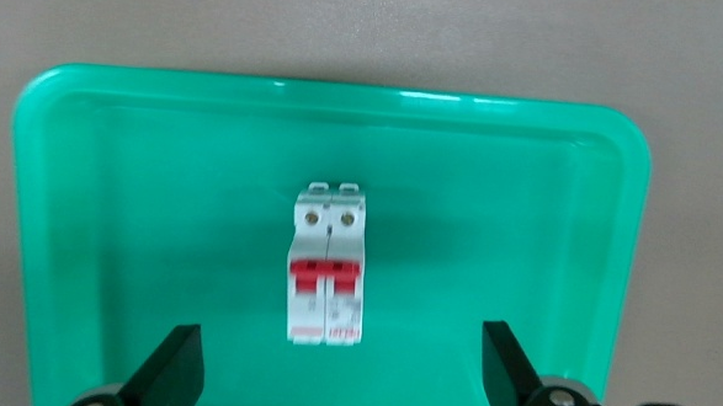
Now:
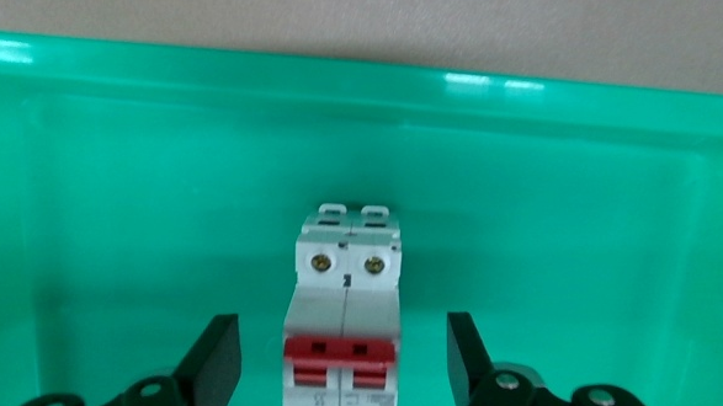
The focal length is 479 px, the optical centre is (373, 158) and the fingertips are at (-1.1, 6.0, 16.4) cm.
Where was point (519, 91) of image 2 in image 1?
[450, 102]
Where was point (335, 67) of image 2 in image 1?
[320, 86]
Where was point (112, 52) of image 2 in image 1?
[159, 76]
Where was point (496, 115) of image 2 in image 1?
[435, 119]
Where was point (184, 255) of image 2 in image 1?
[210, 222]
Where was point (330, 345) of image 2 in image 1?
[319, 264]
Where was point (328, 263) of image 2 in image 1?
[316, 218]
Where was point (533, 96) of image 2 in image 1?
[460, 106]
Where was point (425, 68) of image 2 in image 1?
[382, 87]
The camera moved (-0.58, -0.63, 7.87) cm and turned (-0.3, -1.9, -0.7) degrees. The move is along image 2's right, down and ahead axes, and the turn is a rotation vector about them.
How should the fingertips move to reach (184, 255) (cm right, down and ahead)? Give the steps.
Match in image 1: (210, 222)
Lens distortion: small
Corrected for the turn = (210, 222) rotated by (0.3, 1.9, 0.7) degrees = (227, 217)
Parallax in x = 227 - 184 = 43 px
Pixels from centre = 227 - 373 = -146 px
Depth = (focal length * move right - pixels from centre * move ahead) / parallax = (479 * (-0.58) - (-146) * 7.87) / 43 = (-277.82 - (-1149.02)) / 43 = 871.2 / 43 = 20.3 cm
Right of the camera = (x - centre x) * depth / focal length = (184 - 373) * 20.3 / 479 = -8.0 cm
Down from the camera = (y - centre y) * depth / focal length = (255 - 158) * 20.3 / 479 = 4.1 cm
From the fingertips = (right, down, depth) - fingertips = (-8.0, 4.1, 20.3) - (-1.1, 6.0, 16.4) = (-6.9, -1.9, 3.9) cm
Between the fingers? no
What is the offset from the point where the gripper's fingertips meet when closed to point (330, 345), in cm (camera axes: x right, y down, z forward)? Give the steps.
Match in image 1: (319, 264)
Lens distortion: small
Corrected for the turn = (319, 264) rotated by (0.3, 1.9, 0.7) degrees = (334, 260)
Parallax in y = 260 - 345 = -85 px
Pixels from centre = 260 - 158 = 102 px
Depth = (focal length * move down - pixels from centre * move ahead) / parallax = (479 * (-0.63) - 102 * 7.87) / (-85) = (-301.77 - 802.74) / (-85) = -1104.51 / (-85) = 13.0 cm
Right of the camera = (x - centre x) * depth / focal length = (330 - 373) * 13.0 / 479 = -1.2 cm
Down from the camera = (y - centre y) * depth / focal length = (345 - 158) * 13.0 / 479 = 5.1 cm
From the fingertips = (right, down, depth) - fingertips = (-1.2, 5.1, 13.0) - (-1.1, 6.0, 16.4) = (-0.1, -0.9, -3.4) cm
Between the fingers? maybe
